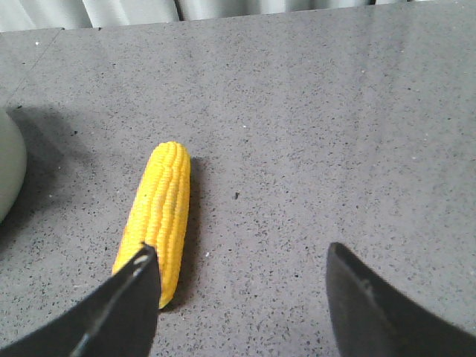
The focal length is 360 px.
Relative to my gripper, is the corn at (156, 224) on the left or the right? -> left
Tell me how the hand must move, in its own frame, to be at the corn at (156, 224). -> left 2.5 inches; down 2.7 inches; forward 6.1 inches
